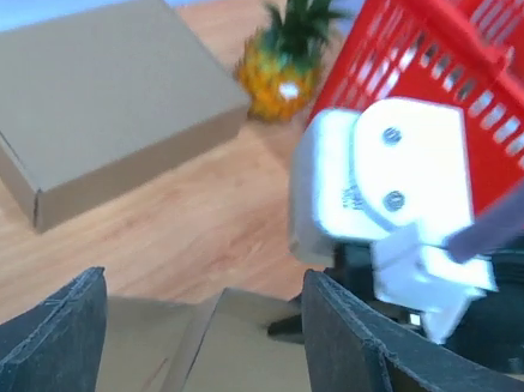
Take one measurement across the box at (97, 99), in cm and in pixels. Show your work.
Real span ≈ 19.1 cm
Edge pixels: (58, 18), (138, 183)
Span in the image = √((138 − 58)² + (183 − 18)²) = 183 px
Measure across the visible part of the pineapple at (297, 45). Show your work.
Real span ≈ 7.5 cm
Edge pixels: (261, 29), (322, 56)
Span in the image = √((322 − 261)² + (56 − 29)²) = 67 px
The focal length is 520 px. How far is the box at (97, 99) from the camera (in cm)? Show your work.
Distance = focal length × real span / span in the image = 520 × 19.1 / 183 = 54.3 cm
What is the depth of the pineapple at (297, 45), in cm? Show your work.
Distance = focal length × real span / span in the image = 520 × 7.5 / 67 = 58.2 cm
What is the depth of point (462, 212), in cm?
13.5
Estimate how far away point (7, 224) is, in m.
0.476
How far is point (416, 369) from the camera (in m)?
0.081
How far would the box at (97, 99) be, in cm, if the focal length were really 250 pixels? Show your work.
Distance = focal length × real span / span in the image = 250 × 19.1 / 183 = 26.1 cm
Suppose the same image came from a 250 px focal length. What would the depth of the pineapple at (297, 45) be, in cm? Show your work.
Distance = focal length × real span / span in the image = 250 × 7.5 / 67 = 28.0 cm
